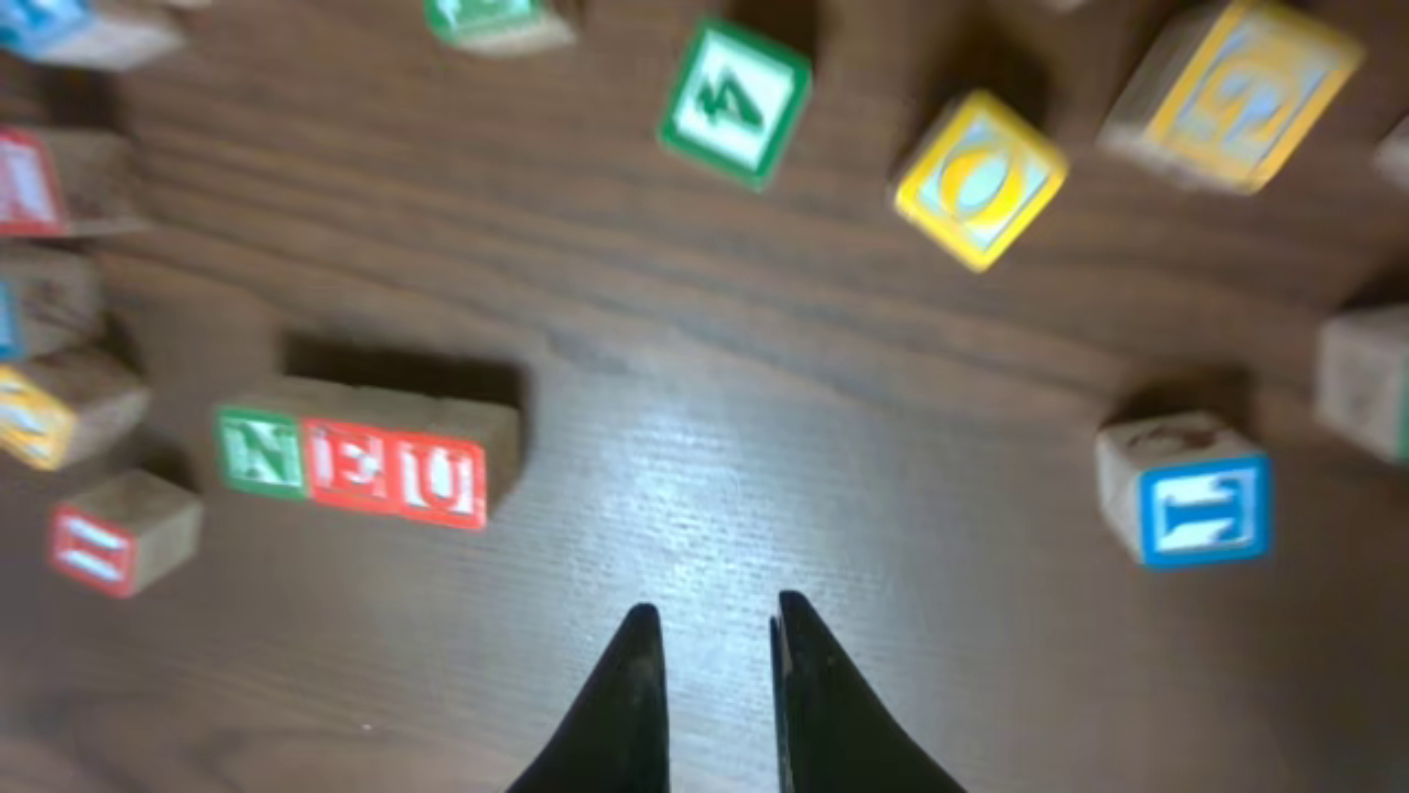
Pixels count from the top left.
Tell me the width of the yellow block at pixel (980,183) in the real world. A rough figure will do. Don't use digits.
three centimetres

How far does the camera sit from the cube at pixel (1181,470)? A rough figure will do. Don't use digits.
eighteen centimetres

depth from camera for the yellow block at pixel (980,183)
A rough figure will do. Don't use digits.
seventeen centimetres

